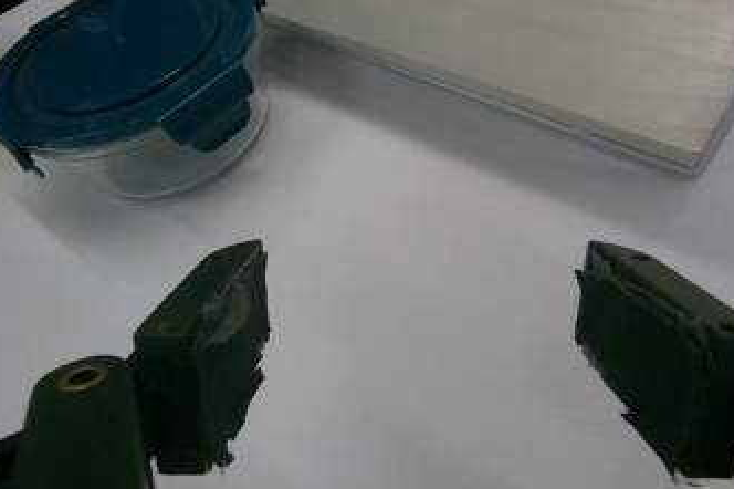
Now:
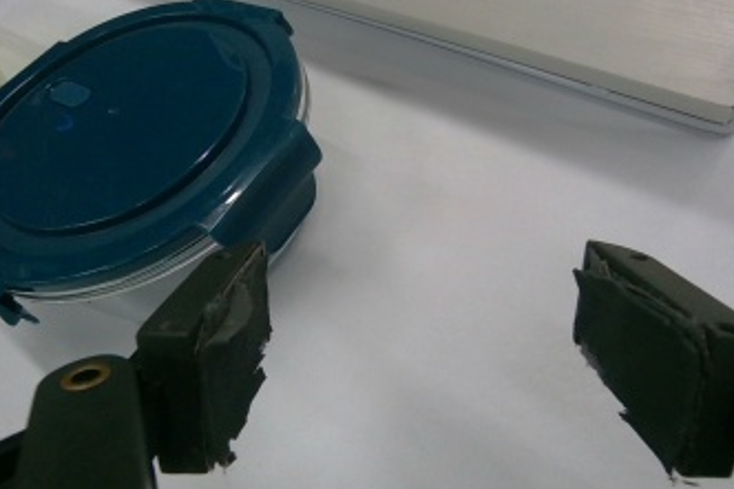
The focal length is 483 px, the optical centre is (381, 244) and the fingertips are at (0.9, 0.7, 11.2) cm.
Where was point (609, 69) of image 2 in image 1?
[590, 115]
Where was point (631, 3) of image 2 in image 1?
[609, 54]
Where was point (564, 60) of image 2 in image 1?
[549, 105]
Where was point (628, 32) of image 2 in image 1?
[607, 81]
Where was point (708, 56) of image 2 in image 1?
[677, 106]
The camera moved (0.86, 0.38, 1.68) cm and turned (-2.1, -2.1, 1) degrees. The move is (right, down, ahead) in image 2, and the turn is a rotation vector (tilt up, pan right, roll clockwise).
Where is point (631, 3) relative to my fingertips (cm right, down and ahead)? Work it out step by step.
Same point in image 1: (609, 54)
Lens distortion: small
Corrected for the turn = (609, 54) rotated by (2.1, 2.1, -1) degrees = (631, 25)
Disparity in y = 25 - 3 = 22 px
Pixels from centre = 25 - 244 = -219 px
Depth = (focal length * move down - pixels from centre * move ahead) / disparity = (483 * 0.38 - (-219) * 1.68) / 22 = (183.54 - (-367.92)) / 22 = 551.46 / 22 = 25.1 cm
Right of the camera: about 13.1 cm
Down from the camera: about -12.7 cm
Offset = (right, down, depth) - fingertips = (13.1, -12.7, 25.1) - (0.9, 0.7, 11.2) = (12.2, -13.4, 13.9) cm
Between the fingers? no
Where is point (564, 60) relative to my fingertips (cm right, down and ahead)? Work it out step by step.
Same point in image 1: (549, 105)
Lens distortion: small
Corrected for the turn = (549, 105) rotated by (2.1, 2.1, -1) degrees = (569, 80)
Disparity in y = 80 - 60 = 20 px
Pixels from centre = 80 - 244 = -164 px
Depth = (focal length * move down - pixels from centre * move ahead) / disparity = (483 * 0.38 - (-164) * 1.68) / 20 = (183.54 - (-275.52)) / 20 = 459.06 / 20 = 23.0 cm
Right of the camera = (x - centre x) * depth / focal length = (564 - 381) * 23.0 / 483 = 8.7 cm
Down from the camera = (y - centre y) * depth / focal length = (60 - 244) * 23.0 / 483 = -8.8 cm
Offset = (right, down, depth) - fingertips = (8.7, -8.8, 23.0) - (0.9, 0.7, 11.2) = (7.8, -9.5, 11.8) cm
Between the fingers? no
